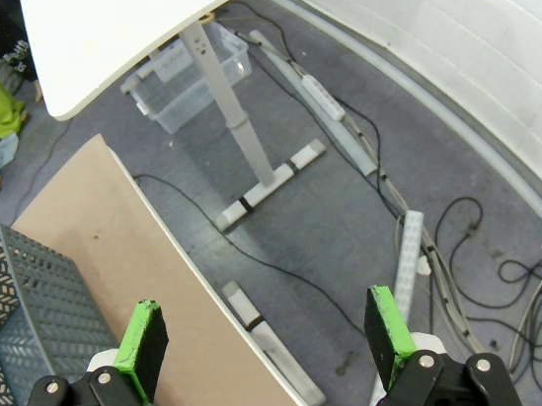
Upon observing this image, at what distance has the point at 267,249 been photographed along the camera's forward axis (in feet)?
4.257

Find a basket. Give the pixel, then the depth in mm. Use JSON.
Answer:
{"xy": [7, 312], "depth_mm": 370}

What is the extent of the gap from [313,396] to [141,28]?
1.134 m

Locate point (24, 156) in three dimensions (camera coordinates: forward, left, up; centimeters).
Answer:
(183.8, 151.3, 30.9)

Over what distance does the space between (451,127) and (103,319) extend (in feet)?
4.527

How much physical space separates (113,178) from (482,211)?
47.72 inches

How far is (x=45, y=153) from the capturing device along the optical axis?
1.780 m

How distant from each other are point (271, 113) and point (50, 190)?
1.166m

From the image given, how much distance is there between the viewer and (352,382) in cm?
106.7

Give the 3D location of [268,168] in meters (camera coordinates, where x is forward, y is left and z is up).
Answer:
(1.240, 0.010, 0.121)

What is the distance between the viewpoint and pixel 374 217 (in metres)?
1.247

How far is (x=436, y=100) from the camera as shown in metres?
1.328

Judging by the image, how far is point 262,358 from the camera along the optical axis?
30.3 centimetres

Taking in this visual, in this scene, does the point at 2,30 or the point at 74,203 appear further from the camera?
the point at 2,30

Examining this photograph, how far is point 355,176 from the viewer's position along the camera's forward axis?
51.87 inches

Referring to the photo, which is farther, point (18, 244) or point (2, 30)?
point (2, 30)

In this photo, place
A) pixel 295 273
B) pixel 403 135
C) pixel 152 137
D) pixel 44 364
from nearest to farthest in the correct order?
pixel 44 364
pixel 295 273
pixel 403 135
pixel 152 137

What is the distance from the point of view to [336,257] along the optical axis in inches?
48.46
